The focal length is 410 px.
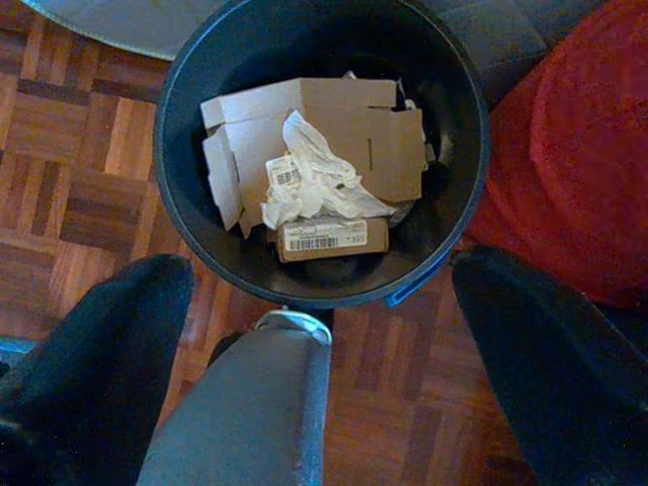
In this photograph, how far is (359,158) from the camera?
1.396 ft

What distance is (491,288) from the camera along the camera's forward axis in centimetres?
8.5

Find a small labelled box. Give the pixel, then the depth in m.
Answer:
[330,238], 0.421 m

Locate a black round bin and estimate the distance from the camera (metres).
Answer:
[204, 61], 0.384 metres

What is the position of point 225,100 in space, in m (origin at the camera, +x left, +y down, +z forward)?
(0.100, -0.140, 0.416)

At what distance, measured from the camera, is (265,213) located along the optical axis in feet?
1.402

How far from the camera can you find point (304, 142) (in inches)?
16.60

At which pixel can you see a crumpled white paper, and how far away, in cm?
(309, 176), 42.5 cm

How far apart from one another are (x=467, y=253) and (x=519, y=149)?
31.0 centimetres

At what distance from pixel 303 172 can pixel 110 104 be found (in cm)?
39.8

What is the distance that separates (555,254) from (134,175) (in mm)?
587

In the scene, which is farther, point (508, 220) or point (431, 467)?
point (431, 467)

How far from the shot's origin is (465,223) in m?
0.349

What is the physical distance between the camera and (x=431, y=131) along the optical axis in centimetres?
42.3

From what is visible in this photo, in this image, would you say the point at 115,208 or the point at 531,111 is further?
the point at 115,208

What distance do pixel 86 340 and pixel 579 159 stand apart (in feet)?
1.089

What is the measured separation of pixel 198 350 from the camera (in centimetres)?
64.6

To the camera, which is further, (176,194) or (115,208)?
(115,208)

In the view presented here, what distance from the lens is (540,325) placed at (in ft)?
0.230

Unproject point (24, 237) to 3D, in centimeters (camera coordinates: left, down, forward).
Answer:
(47.5, -0.2, 64.9)
